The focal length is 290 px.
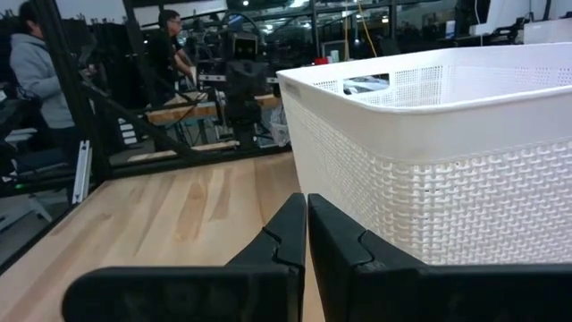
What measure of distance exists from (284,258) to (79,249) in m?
0.509

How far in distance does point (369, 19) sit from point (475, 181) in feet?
14.517

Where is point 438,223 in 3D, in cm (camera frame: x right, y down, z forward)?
(7.1, 2.8, 13.3)

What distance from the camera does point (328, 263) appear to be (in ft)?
0.257

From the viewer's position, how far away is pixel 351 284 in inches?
2.44

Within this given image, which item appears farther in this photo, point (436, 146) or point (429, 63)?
point (429, 63)

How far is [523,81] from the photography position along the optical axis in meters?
0.348

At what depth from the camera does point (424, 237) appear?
0.137 metres

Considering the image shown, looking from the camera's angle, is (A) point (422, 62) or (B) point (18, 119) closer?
(A) point (422, 62)

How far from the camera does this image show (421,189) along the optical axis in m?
0.126

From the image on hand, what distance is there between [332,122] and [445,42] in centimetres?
458.7

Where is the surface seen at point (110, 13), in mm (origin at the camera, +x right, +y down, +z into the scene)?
(-1565, -1329, 2586)

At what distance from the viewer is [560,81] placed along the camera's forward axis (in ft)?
1.013

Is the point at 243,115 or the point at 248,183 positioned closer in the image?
the point at 248,183

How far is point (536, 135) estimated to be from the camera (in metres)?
0.121

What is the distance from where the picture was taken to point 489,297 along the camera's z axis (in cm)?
3.5

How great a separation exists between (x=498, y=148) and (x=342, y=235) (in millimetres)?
93

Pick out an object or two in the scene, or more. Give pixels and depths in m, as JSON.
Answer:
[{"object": "tub wall", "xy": [429, 161], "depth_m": 0.120}]
